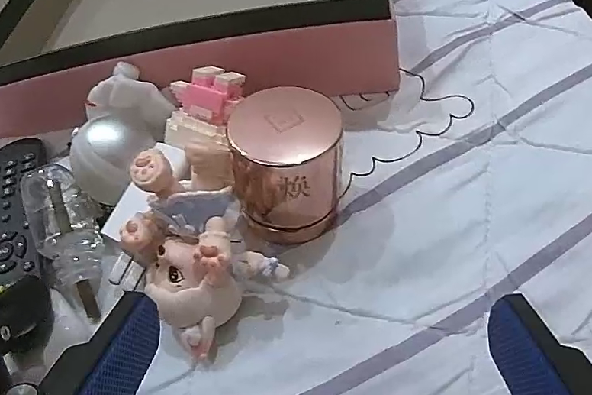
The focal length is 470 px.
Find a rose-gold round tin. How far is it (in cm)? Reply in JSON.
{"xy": [284, 135], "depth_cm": 17.6}
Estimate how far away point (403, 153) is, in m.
0.221
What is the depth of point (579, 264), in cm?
17.3
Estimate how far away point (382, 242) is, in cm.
19.6
